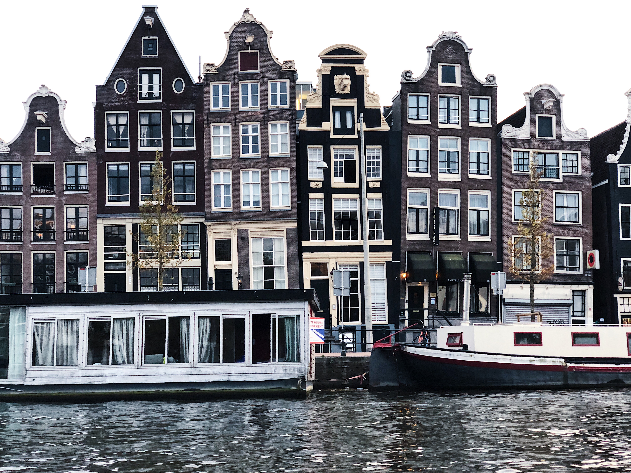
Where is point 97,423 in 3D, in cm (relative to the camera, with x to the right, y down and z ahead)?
(-682, 585, 2553)

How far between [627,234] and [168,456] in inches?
1694

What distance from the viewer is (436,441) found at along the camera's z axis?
21469 mm

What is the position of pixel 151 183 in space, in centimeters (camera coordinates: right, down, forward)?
(-1059, -344, 5278)

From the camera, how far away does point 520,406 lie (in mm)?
28750

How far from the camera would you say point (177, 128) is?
53.4 metres

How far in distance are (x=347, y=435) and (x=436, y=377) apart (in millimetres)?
13309

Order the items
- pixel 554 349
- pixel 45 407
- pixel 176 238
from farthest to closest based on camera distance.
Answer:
pixel 176 238, pixel 554 349, pixel 45 407

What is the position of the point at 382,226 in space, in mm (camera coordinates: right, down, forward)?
(4260, -653, 52000)

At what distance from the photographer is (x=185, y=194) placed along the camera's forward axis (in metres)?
52.9

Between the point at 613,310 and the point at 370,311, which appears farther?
the point at 613,310

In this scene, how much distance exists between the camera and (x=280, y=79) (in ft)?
174

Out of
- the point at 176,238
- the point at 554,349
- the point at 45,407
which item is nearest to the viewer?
the point at 45,407

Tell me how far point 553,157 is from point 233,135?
21.3m

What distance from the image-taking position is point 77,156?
5288cm

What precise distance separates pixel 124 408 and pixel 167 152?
26343mm

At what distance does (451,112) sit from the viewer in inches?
2111

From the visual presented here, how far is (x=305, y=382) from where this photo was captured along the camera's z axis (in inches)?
1262

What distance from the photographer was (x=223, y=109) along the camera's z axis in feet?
173

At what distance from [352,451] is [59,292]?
2871cm

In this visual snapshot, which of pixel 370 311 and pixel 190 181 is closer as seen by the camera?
pixel 370 311

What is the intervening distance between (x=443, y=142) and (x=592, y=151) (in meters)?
13.2

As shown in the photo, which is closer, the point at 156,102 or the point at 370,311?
the point at 370,311
